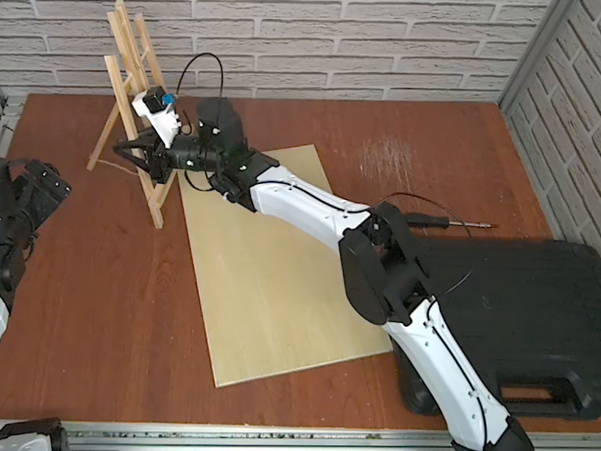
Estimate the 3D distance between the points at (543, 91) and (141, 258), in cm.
90.7
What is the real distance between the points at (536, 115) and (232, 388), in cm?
86.6
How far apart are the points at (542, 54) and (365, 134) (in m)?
0.40
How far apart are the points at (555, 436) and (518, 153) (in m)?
0.60
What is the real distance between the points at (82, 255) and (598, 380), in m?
0.85
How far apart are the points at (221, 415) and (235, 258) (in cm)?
26.3
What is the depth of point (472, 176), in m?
1.11
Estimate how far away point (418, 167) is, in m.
1.12
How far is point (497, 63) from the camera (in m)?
1.18
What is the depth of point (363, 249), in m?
0.62
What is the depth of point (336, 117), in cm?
121.3
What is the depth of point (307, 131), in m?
1.20
